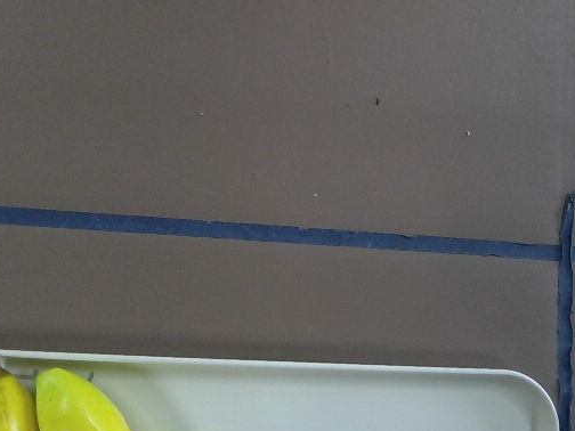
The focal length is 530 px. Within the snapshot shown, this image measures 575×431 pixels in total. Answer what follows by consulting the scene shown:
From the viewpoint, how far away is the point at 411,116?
0.329m

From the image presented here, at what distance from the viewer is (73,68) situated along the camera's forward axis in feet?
1.043

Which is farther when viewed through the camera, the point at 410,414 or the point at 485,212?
the point at 485,212

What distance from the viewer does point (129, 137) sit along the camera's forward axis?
12.39 inches

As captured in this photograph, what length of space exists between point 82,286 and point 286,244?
0.117 m

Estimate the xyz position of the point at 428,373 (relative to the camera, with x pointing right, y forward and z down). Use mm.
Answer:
(82, 303, 92)

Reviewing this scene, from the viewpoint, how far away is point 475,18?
340 mm

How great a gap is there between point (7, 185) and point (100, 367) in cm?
11.5

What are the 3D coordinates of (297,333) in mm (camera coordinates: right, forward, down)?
(6, 306, 69)

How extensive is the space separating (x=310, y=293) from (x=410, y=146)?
0.358 feet

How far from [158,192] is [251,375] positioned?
0.118m

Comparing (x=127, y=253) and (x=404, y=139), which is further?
(x=404, y=139)

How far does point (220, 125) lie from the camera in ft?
1.048

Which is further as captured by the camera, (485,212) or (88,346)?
(485,212)

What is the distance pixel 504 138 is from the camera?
1.087 feet

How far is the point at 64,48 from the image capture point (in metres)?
0.319

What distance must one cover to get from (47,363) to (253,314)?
115 millimetres

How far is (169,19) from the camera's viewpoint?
32.6cm

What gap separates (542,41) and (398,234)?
16.0 centimetres

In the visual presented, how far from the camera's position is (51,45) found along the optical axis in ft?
1.046

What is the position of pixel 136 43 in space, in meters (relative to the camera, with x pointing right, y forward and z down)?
(-0.089, 0.323, -0.101)
